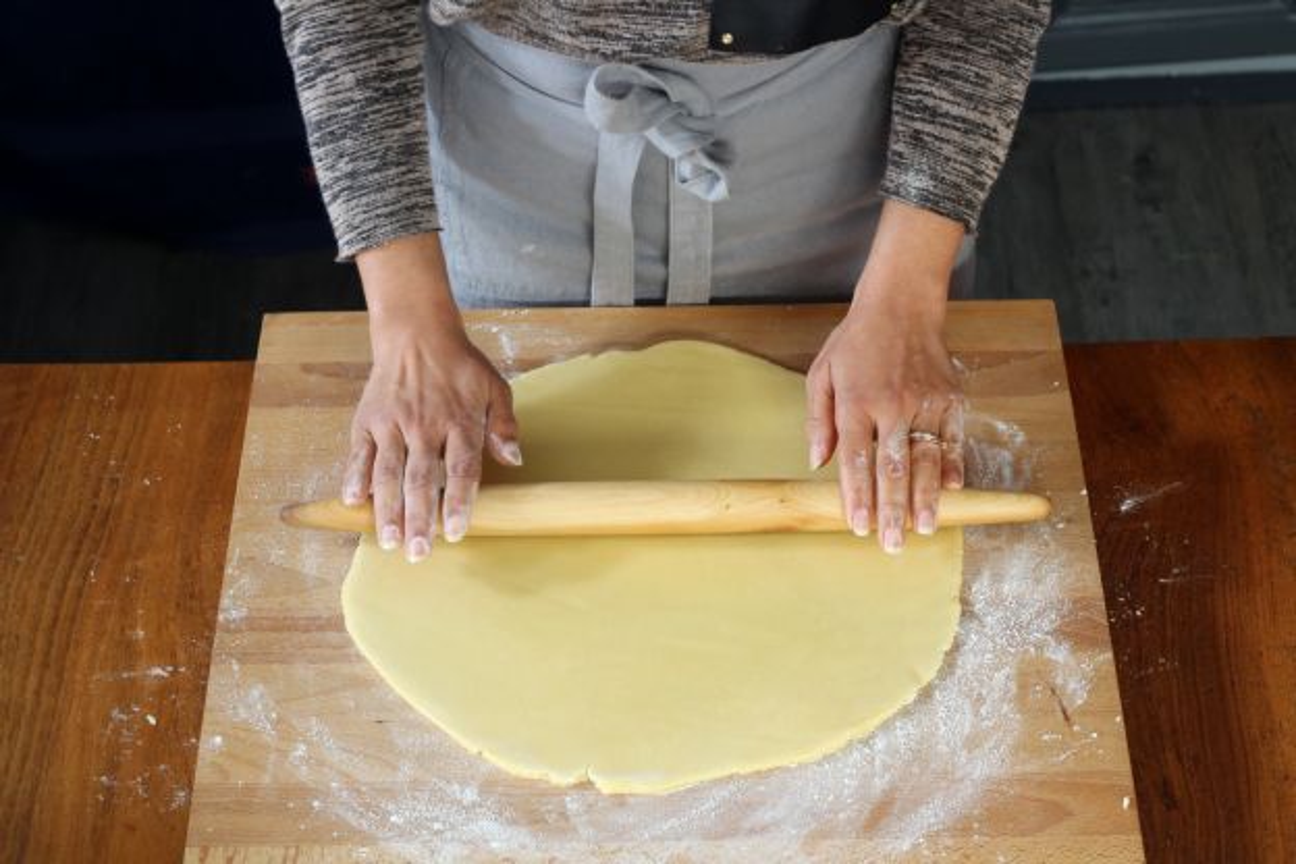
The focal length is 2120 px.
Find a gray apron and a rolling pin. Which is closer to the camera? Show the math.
Gray apron: pixel (659, 173), depth ≈ 150.2 cm
Rolling pin: pixel (673, 505), depth ≈ 135.9 cm
Compare the depths: 135.9 < 150.2
Closer: rolling pin
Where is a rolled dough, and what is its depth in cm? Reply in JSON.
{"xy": [659, 603], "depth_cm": 137.2}
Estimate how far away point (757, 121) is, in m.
1.47
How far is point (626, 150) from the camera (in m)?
1.48
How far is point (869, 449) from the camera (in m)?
1.38
